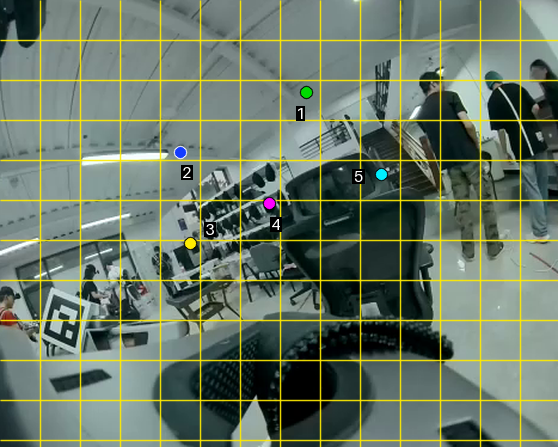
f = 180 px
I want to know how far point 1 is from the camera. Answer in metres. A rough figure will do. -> The depth of point 1 is 2.5 meters.
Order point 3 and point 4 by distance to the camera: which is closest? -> Of point 3 and point 4, the shallower in depth is point 4.
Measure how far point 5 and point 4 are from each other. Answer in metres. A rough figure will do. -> A string stretched from point 5 to point 4 would measure 2.2 meters.
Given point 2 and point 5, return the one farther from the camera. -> Looking at point 2 and point 5, the one further back is point 2.
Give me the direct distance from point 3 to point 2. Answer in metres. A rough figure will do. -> The 3D distance between point 3 and point 2 comes to 1.7 meters.
